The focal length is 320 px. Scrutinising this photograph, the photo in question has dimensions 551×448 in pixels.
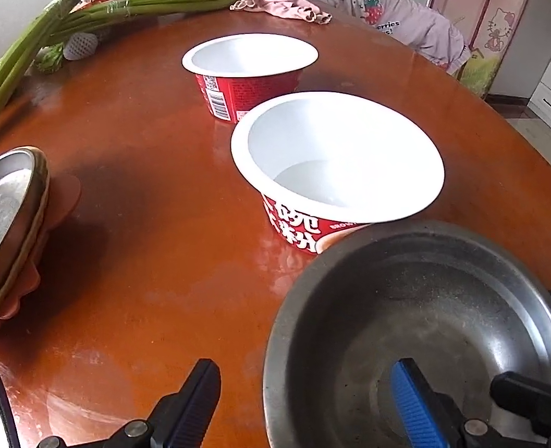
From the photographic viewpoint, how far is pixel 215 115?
260mm

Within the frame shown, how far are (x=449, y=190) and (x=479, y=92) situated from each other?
2.294m

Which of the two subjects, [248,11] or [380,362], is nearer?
[380,362]

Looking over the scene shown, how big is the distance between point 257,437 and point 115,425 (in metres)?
0.070

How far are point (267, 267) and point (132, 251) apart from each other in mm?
82

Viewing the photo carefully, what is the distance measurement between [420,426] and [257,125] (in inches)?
6.24

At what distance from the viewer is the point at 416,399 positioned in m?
0.079

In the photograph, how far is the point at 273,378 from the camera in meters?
0.100

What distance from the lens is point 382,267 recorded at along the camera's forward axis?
134 millimetres

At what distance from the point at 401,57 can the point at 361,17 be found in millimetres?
853

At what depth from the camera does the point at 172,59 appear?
364 mm

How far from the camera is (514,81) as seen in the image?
1.858m

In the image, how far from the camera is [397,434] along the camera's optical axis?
10.9 centimetres

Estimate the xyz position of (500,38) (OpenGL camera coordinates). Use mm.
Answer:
(1377, 1310, -1442)

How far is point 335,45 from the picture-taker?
1.320 feet

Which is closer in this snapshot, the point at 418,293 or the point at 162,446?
the point at 162,446

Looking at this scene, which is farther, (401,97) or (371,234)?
(401,97)

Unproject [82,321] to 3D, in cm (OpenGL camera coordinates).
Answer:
(-10.9, -4.8, -14.9)

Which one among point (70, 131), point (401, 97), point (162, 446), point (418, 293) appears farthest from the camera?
point (401, 97)

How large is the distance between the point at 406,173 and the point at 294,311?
10.7cm

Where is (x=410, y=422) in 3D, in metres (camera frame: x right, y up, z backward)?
(0.042, -0.062, -0.080)

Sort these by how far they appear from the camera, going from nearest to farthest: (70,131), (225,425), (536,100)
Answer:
(225,425) < (70,131) < (536,100)

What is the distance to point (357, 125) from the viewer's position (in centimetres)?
19.7
